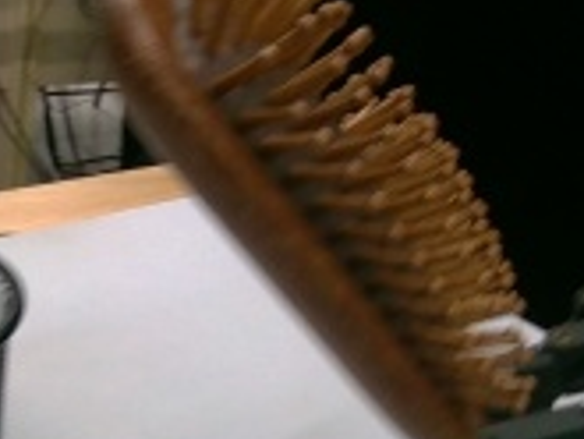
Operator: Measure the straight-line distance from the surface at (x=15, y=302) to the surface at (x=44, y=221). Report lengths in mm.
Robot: I get 299 millimeters.
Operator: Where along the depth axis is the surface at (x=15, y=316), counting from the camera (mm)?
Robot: 255 millimeters from the camera.
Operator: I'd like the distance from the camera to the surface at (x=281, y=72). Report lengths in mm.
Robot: Estimated at 137 millimeters.
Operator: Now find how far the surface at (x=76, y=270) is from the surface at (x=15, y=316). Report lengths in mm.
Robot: Approximately 226 millimeters.
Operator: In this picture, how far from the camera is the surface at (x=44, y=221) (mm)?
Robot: Approximately 547 millimeters.
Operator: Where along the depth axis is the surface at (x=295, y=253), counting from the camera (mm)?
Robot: Maybe 136 millimeters.
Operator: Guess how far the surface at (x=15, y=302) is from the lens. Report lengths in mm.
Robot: 261 millimeters from the camera.
